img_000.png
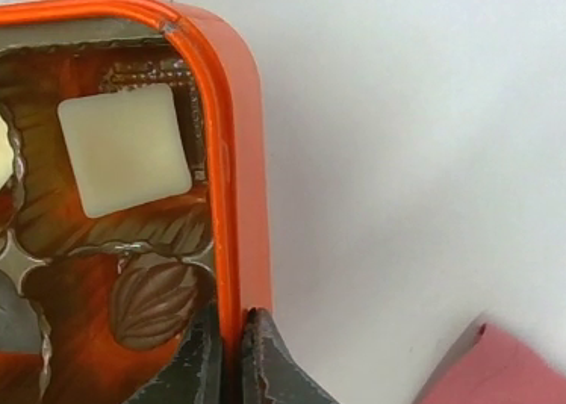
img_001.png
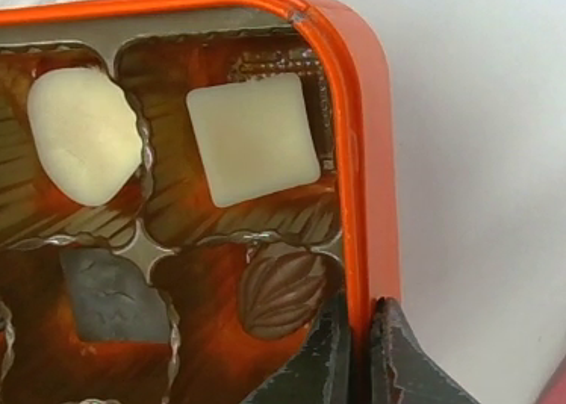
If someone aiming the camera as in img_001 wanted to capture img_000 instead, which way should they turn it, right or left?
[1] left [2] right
[2]
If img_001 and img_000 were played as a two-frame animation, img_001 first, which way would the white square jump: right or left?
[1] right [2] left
[2]
